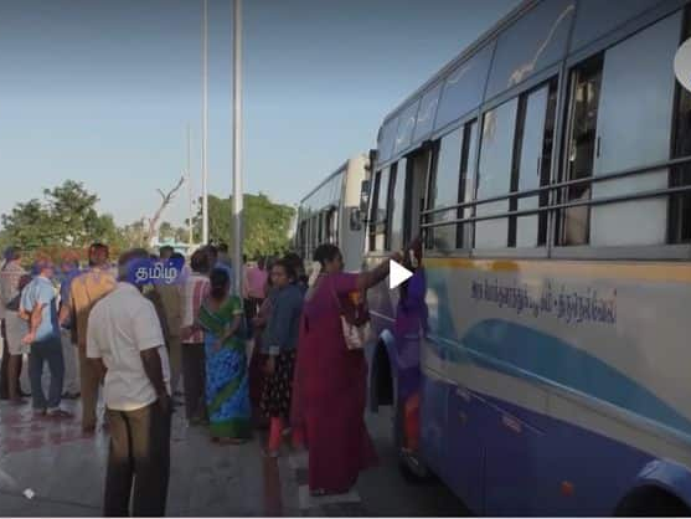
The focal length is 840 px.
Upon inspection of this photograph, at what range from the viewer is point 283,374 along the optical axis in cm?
781

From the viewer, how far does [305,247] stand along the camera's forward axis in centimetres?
2643

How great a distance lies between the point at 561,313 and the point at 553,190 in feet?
2.26

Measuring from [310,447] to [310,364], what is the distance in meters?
0.64

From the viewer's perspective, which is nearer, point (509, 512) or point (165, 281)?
point (509, 512)

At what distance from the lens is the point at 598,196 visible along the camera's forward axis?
3.65m

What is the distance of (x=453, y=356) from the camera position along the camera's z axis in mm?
5548

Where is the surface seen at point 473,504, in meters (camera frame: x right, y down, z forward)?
(0.77, 1.49, 5.03)

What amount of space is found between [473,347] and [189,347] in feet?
15.3

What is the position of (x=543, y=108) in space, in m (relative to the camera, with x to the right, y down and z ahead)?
(1.05, -0.80, 4.37)

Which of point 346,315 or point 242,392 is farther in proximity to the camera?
point 242,392

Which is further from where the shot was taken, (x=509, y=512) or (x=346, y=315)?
(x=346, y=315)

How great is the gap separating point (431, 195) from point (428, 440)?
6.26ft

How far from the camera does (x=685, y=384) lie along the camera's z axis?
276 cm

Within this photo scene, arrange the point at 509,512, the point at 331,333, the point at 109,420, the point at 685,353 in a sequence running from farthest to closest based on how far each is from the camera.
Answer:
1. the point at 331,333
2. the point at 109,420
3. the point at 509,512
4. the point at 685,353

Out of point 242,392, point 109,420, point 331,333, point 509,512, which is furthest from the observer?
point 242,392

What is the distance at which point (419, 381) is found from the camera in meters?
6.47

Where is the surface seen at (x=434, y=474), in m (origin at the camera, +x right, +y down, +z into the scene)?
(0.70, 1.70, 6.55)

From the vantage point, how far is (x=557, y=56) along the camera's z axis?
4.22 meters

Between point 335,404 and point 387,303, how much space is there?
1.41 meters

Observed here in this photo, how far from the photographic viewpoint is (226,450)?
825 centimetres

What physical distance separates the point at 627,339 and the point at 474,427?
80.5 inches

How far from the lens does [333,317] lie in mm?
6272
